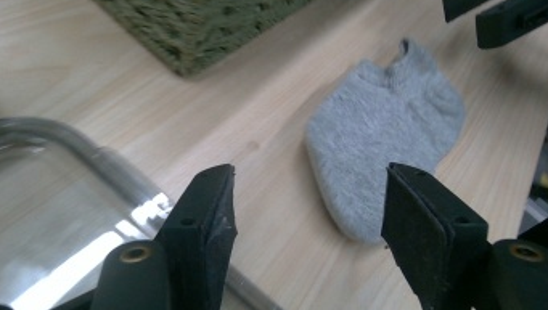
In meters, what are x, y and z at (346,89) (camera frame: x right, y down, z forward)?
(0.042, -0.038, 0.204)

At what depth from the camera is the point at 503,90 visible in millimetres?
280

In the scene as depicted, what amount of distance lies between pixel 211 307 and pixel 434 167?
0.582ft

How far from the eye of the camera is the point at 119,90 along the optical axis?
167 millimetres

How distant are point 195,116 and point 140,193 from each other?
4.8 centimetres

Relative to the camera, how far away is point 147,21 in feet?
0.559

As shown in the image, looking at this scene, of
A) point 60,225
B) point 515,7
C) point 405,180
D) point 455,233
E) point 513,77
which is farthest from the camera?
point 513,77

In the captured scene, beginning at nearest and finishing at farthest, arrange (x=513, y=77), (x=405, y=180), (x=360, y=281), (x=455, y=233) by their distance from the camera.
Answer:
(x=455, y=233)
(x=405, y=180)
(x=360, y=281)
(x=513, y=77)

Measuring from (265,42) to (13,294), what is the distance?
173 millimetres

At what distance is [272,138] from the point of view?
0.599 ft

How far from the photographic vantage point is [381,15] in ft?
0.888

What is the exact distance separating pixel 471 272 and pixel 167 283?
0.061 metres

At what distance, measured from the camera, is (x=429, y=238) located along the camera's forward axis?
0.076 meters

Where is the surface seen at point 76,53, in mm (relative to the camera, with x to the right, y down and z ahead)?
(-95, -48, 169)

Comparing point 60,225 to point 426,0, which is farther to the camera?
point 426,0

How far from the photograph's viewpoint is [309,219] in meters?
0.167

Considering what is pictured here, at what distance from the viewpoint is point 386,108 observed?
0.216m

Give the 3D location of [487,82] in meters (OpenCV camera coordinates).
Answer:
(0.171, -0.058, 0.278)

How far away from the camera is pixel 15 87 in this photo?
0.496 ft

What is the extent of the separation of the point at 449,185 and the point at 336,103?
0.087m

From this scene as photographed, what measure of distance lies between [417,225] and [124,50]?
162 mm

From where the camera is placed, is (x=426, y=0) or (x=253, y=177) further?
(x=426, y=0)
